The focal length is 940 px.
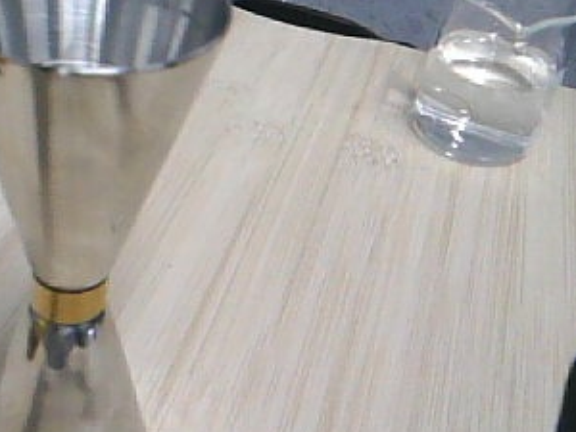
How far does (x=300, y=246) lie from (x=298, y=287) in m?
0.017

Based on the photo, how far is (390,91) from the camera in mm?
366

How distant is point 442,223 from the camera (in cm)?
30.5

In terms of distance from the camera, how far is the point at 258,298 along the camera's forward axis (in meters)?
0.262

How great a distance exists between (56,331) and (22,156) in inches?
1.95

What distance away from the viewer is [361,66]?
0.378 meters

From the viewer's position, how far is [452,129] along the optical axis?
0.337 metres

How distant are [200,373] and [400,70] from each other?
0.185 metres

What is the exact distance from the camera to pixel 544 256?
30.2 centimetres

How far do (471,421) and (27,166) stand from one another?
142 millimetres

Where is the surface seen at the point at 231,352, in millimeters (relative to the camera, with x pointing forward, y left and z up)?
(245, 15, -35)

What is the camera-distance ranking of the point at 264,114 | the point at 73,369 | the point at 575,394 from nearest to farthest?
the point at 575,394 < the point at 73,369 < the point at 264,114

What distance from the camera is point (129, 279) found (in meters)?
0.259

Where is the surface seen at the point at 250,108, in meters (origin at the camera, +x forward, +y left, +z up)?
(0.338, 0.013, 0.039)

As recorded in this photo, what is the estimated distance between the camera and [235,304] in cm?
25.9

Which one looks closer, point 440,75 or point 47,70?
point 47,70

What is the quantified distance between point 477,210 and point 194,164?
0.307ft

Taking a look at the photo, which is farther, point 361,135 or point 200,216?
point 361,135

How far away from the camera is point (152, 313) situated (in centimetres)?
25.0

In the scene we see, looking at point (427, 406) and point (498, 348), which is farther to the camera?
point (498, 348)

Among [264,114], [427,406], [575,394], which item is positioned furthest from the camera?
[264,114]

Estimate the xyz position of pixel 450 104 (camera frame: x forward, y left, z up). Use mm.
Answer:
(334, -57, 39)

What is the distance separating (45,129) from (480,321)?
166mm
